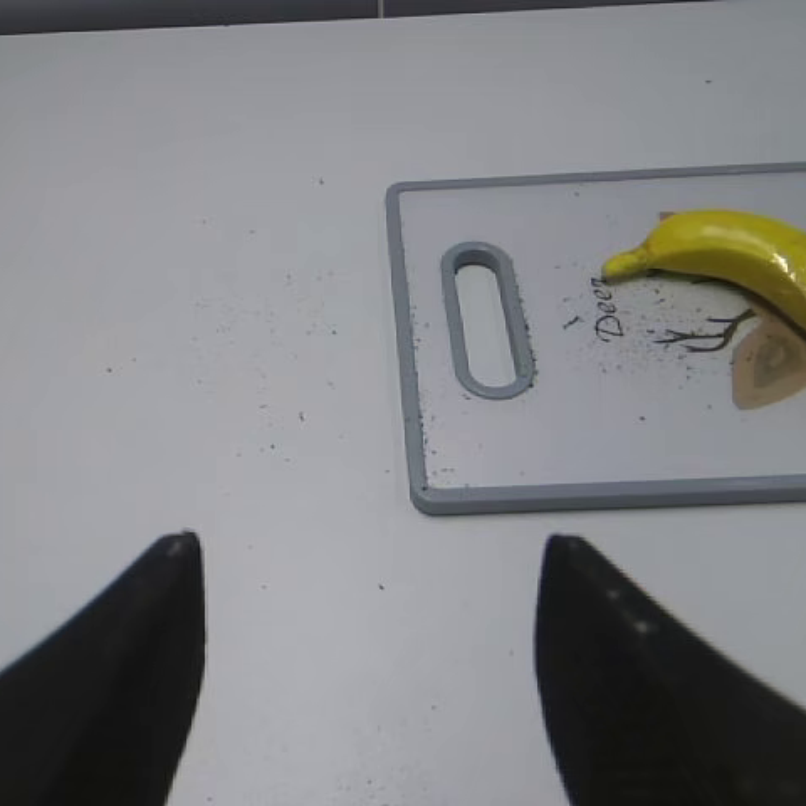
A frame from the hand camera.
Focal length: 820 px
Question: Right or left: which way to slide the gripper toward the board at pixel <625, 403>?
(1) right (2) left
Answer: (1) right

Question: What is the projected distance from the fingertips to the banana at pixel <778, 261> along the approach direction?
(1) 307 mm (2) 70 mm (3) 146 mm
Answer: (1) 307 mm

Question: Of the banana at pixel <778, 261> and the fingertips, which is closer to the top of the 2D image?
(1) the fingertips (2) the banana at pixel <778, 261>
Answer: (2) the banana at pixel <778, 261>

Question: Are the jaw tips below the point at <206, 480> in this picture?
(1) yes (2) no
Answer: (1) yes

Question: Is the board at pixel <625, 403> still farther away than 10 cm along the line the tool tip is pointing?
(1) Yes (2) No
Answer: (1) Yes

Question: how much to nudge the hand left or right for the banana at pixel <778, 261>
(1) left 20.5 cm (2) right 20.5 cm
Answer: (2) right 20.5 cm

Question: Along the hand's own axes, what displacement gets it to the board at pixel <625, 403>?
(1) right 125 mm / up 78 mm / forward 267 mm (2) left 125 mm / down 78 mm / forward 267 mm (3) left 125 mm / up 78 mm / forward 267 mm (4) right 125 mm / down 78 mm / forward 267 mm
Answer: (4) right 125 mm / down 78 mm / forward 267 mm

